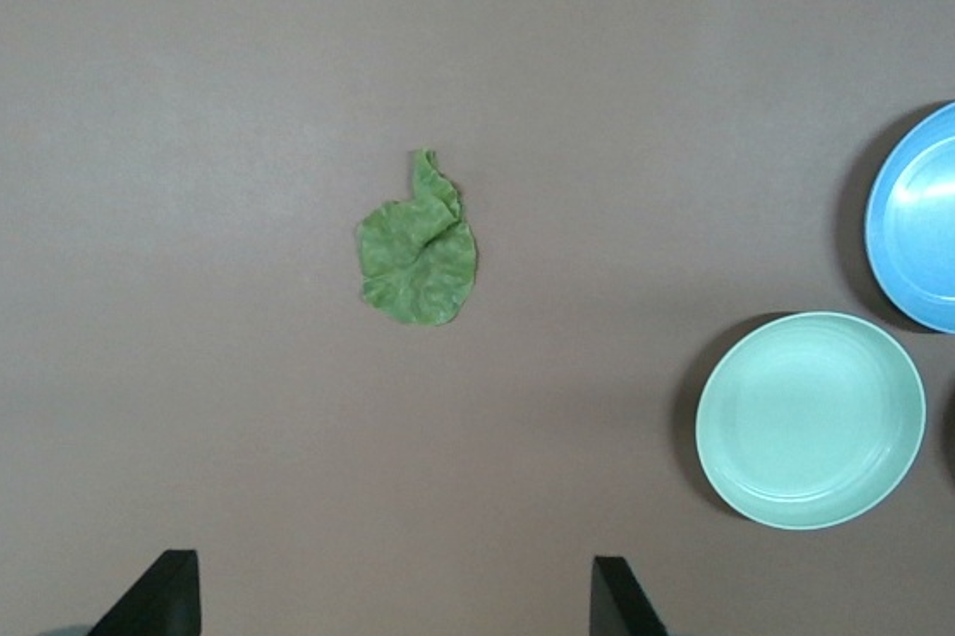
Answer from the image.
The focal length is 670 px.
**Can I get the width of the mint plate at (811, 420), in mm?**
202 millimeters

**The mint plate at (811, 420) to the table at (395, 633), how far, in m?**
0.438 meters

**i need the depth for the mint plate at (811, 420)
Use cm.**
59.4 centimeters

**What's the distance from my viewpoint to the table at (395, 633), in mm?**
652 millimeters

